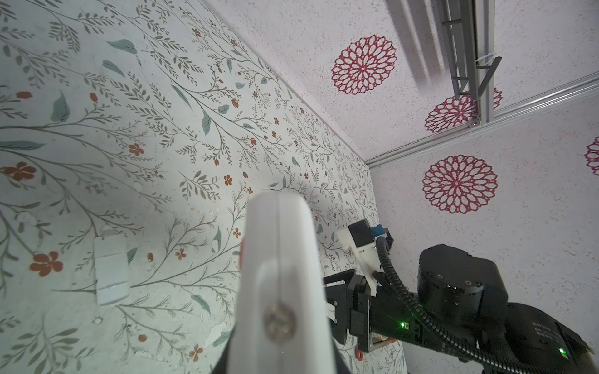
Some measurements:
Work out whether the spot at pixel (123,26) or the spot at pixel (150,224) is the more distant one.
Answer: spot at pixel (123,26)
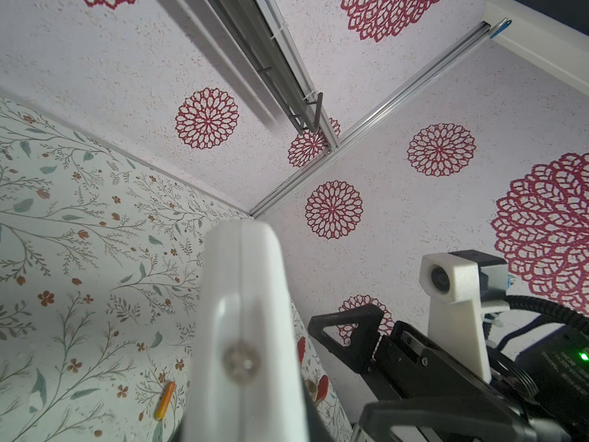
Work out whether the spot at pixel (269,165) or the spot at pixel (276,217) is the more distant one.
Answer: spot at pixel (276,217)
